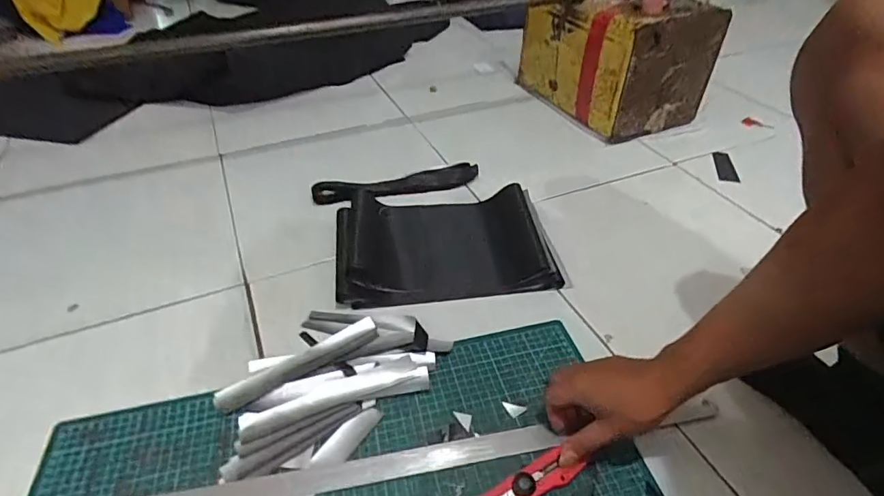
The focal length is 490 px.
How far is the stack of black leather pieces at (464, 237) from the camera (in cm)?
76.5
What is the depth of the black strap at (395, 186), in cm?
88.3
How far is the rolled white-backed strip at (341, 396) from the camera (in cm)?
55.5
